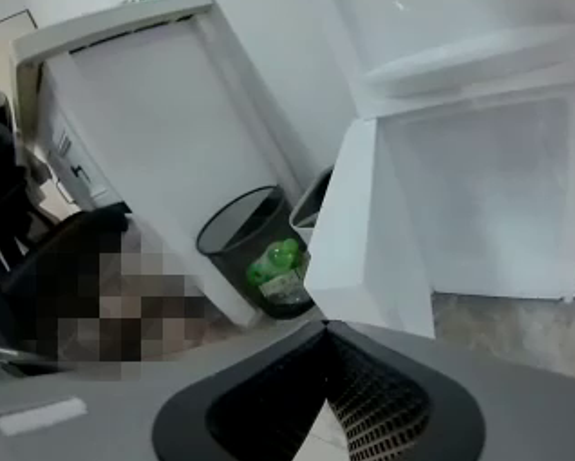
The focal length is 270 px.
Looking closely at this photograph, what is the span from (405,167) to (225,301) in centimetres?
57.4

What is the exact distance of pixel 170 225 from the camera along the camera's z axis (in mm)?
611

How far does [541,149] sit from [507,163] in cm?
4.5

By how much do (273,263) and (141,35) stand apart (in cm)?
60.5

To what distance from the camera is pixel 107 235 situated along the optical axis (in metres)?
0.52

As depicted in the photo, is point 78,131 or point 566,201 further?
point 78,131

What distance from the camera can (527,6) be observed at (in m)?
0.14

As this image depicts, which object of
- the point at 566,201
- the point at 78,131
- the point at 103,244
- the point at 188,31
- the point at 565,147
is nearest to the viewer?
the point at 565,147

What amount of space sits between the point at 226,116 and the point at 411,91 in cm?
56.7

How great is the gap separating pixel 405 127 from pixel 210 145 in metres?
0.52

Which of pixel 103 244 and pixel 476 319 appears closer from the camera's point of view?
pixel 476 319

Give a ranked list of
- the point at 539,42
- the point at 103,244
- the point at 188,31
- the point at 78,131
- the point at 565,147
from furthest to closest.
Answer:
the point at 188,31 → the point at 103,244 → the point at 78,131 → the point at 565,147 → the point at 539,42

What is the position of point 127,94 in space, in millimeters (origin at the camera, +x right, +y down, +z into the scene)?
(-348, -270, 501)

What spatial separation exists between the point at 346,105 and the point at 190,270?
0.54m

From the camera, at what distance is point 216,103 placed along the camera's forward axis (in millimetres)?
673

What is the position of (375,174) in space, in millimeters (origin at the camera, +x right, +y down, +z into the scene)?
(75, -47, 221)

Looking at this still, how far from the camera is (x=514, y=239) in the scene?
0.32m

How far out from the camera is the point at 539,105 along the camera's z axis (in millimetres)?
191

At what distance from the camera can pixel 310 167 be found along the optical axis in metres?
0.81

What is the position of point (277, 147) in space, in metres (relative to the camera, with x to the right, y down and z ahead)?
(-0.034, -0.251, 0.807)

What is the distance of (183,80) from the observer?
0.59 meters

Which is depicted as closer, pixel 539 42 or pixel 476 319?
pixel 539 42

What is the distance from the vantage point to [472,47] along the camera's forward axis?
0.606ft
